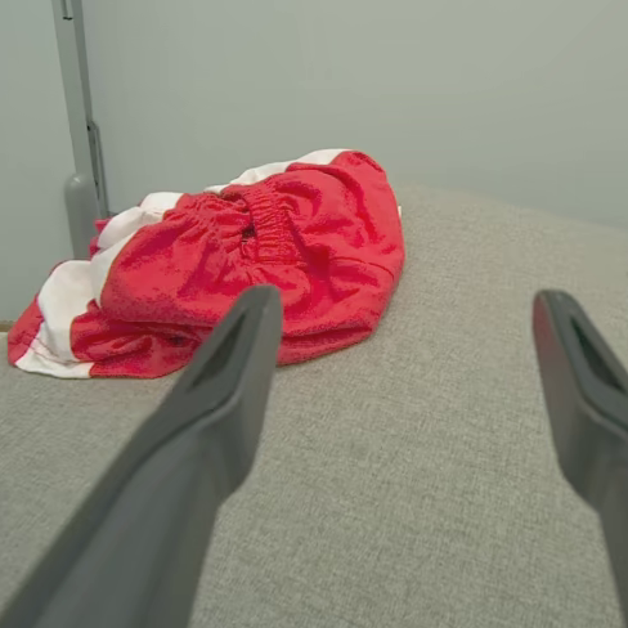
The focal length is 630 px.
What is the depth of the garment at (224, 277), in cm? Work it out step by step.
True span ≈ 22.9 cm
Edges: (9, 334), (400, 232)
Span in the image = sqrt((400 - 9)^2 + (334 - 232)^2) = 404 px
Distance = focal length * true span / span in the image = 630 * 22.9 / 404 = 35.7 cm
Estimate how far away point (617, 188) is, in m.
0.796
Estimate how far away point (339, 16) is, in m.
0.811
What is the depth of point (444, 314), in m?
0.360
